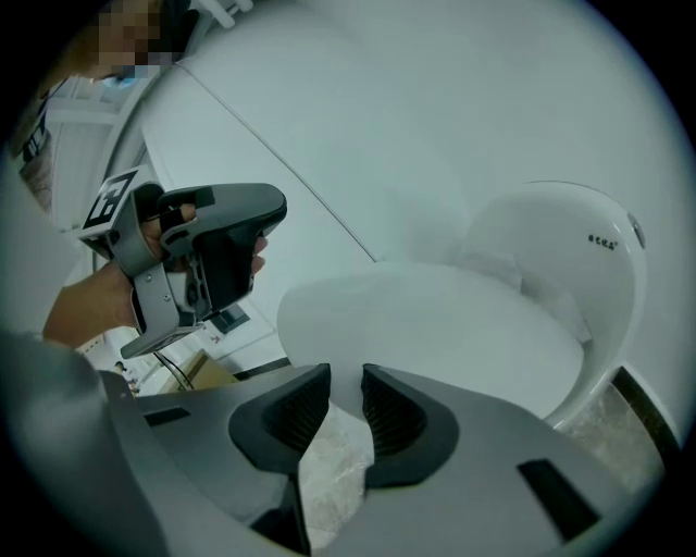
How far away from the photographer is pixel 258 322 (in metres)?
1.13

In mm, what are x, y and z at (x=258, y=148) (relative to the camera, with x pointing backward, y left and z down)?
(-694, 487, -718)

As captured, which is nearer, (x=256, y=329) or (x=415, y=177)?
(x=415, y=177)

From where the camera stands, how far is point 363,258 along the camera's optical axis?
0.92 meters

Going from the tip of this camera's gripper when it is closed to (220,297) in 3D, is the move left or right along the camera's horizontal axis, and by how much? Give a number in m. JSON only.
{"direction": "left", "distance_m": 0.111}

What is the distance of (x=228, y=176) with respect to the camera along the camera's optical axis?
0.75 metres

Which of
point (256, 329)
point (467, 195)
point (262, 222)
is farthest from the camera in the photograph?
point (256, 329)

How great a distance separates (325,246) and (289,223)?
238 millimetres

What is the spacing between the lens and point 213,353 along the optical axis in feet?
4.28

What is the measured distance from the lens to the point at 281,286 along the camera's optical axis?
100.8cm

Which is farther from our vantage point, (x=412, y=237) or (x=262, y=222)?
(x=412, y=237)

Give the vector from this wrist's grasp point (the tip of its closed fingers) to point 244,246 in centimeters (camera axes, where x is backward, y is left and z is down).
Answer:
(-2.4, 8.4, -8.2)

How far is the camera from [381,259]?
915 millimetres

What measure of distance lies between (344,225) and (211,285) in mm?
792

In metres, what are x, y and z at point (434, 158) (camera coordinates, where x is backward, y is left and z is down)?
(-0.683, -0.457, -0.632)

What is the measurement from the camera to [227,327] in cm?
154.6

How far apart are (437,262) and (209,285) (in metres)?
1.03

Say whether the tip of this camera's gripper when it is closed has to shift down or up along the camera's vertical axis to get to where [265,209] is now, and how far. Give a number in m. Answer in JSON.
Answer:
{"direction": "up", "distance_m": 0.111}

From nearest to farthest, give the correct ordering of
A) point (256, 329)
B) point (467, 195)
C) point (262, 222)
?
point (262, 222) → point (467, 195) → point (256, 329)

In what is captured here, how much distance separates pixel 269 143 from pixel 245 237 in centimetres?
95.4

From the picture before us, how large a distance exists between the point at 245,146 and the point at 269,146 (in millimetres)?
158

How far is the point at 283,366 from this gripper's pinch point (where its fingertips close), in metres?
1.43

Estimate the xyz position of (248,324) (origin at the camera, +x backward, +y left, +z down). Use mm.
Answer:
(-1364, 916, 425)

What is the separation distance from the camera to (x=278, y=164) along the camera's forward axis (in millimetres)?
733

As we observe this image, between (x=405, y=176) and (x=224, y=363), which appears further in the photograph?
(x=224, y=363)

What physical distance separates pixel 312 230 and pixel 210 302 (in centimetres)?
79.9

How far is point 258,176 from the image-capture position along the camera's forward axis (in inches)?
29.80
